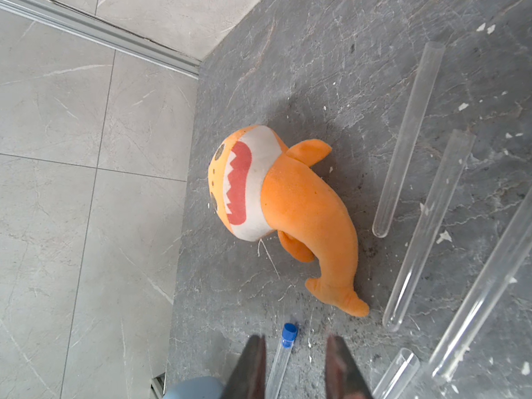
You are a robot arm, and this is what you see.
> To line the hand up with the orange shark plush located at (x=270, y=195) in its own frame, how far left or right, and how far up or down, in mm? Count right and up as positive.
[-28, -53]
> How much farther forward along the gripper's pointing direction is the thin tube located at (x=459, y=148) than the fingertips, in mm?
140
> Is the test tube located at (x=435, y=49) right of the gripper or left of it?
right
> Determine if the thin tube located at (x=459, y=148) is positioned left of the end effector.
No.
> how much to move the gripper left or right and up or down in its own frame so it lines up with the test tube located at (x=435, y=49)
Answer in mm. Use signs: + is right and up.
[107, 65]
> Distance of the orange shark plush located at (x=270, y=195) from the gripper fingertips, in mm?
191
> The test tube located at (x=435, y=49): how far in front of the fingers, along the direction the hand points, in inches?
7.7
